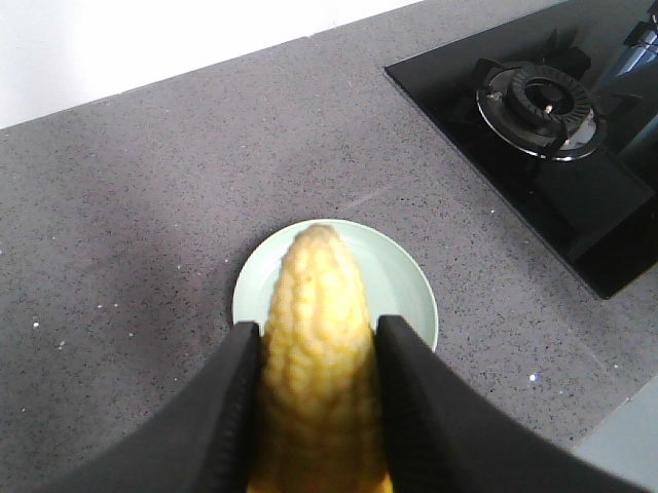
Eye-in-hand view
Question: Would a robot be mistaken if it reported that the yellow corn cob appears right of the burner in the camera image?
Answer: yes

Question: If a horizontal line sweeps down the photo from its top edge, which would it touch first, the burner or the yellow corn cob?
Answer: the burner

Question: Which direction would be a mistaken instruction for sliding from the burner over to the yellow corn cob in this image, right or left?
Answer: right

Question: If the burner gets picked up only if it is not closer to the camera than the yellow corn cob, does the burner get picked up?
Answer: yes

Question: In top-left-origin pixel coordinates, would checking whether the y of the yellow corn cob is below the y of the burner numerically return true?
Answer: no

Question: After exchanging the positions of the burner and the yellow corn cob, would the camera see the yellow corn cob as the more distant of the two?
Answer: yes

